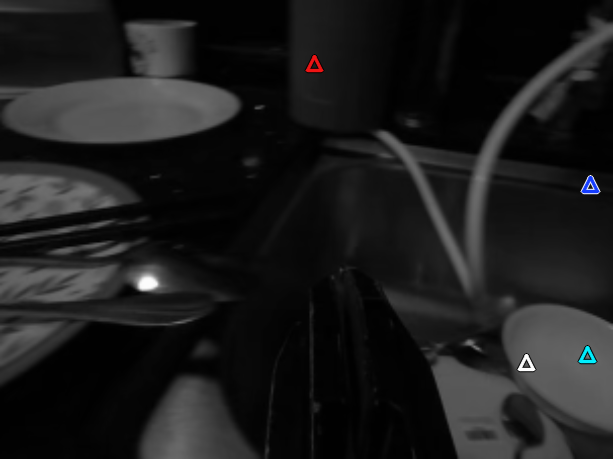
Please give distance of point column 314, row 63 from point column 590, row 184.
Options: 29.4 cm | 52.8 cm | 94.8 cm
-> 29.4 cm
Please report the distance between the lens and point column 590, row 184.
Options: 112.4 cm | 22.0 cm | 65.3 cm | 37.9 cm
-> 37.9 cm
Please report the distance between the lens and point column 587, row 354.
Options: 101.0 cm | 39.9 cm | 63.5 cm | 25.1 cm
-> 39.9 cm
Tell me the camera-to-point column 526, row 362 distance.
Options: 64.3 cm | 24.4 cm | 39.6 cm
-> 39.6 cm
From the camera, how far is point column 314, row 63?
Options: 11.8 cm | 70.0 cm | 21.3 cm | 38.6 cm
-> 38.6 cm
